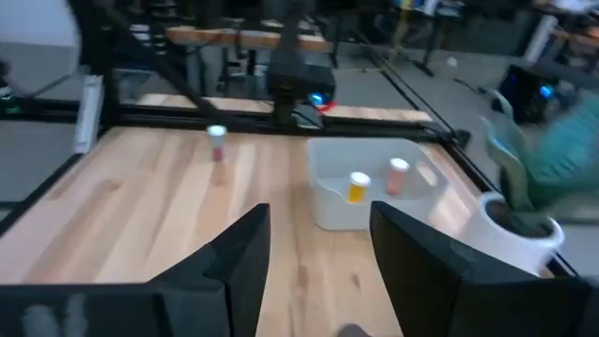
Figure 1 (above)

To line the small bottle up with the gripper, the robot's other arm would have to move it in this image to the left.
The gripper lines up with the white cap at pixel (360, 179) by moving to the right.
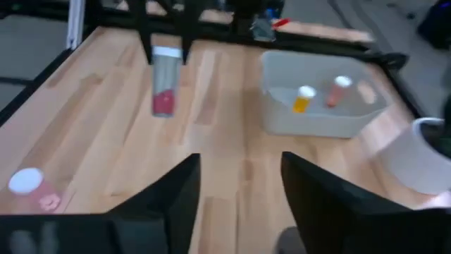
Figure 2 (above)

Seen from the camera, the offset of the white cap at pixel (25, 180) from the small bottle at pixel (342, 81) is 42cm to the left, 14cm down and 18cm back.
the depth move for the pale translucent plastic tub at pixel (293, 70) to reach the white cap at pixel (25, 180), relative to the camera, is closer
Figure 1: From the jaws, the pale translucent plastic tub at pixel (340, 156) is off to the right as seen in the photo.
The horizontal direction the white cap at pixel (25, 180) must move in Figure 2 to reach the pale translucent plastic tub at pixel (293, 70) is right.
